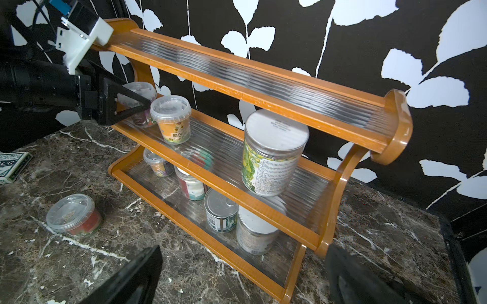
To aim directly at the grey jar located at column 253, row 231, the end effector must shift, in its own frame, down.
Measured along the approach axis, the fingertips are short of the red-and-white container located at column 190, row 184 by 24 centimetres.
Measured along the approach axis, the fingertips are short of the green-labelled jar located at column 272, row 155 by 12 centimetres.
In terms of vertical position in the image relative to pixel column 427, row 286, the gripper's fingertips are further up.
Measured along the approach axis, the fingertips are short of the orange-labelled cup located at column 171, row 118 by 22 centimetres.
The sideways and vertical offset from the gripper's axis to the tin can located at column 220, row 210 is 4 centimetres to the left and 15 centimetres down.
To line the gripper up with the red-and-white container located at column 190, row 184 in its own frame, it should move 11 centimetres to the left and 13 centimetres down.
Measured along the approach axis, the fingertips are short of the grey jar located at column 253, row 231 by 13 centimetres.
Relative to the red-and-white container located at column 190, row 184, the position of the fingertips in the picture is lower.
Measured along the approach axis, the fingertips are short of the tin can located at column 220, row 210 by 19 centimetres.
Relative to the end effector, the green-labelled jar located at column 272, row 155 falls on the right.
